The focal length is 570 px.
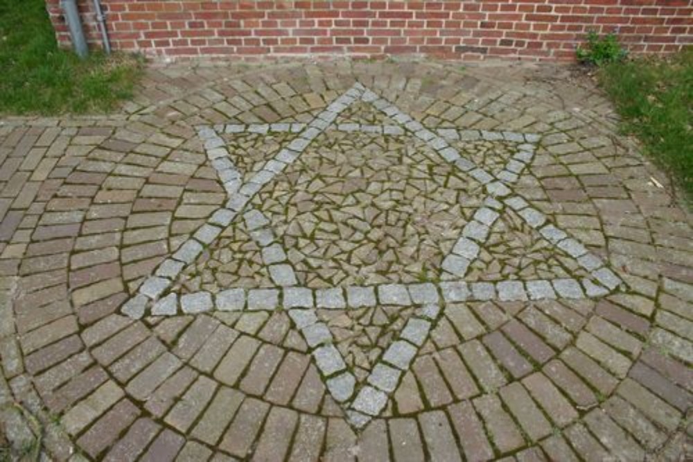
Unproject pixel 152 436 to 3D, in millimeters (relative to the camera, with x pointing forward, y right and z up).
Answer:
(2488, -854, -901)

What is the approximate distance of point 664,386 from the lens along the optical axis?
8.86ft

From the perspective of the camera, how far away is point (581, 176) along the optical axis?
3.99 meters

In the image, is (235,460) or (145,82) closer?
(235,460)

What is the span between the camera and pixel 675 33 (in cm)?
523

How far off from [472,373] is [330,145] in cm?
216

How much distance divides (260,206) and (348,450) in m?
1.78

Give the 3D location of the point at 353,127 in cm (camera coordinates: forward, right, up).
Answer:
(446, 6, 81)

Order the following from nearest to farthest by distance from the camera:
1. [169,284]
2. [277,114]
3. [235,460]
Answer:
1. [235,460]
2. [169,284]
3. [277,114]

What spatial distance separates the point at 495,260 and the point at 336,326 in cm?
105

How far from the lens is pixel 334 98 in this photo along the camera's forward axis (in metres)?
4.86

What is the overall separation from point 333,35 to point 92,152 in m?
2.43

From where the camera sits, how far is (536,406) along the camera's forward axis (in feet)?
8.52

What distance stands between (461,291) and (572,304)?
23.3 inches

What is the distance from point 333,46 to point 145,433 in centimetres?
398

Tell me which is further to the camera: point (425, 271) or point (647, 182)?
point (647, 182)

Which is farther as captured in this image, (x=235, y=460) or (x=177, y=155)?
(x=177, y=155)

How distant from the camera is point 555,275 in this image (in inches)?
127

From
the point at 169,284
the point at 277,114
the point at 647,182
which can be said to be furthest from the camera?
the point at 277,114

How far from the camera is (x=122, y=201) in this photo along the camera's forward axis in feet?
12.3

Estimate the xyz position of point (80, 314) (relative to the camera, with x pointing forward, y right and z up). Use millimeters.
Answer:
(3016, -1419, -443)

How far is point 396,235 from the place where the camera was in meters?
3.49

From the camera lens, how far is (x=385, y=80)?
5125mm
